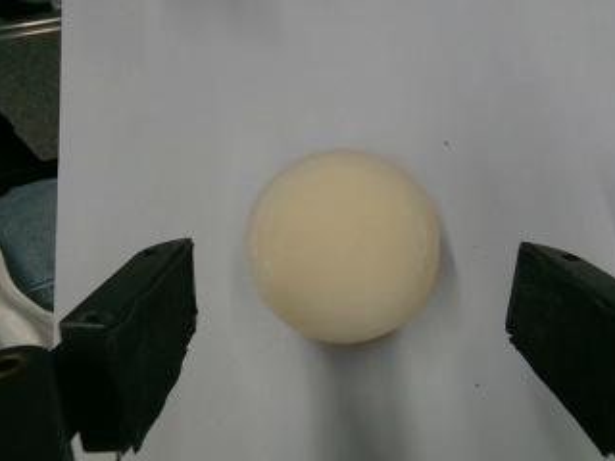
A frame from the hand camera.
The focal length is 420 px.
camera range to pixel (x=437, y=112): 18.2cm
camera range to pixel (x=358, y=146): 18.1cm
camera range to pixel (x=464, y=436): 14.6cm
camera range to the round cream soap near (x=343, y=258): 12.9cm
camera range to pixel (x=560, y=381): 7.3cm
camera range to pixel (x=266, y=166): 18.2cm
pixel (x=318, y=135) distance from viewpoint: 18.4cm
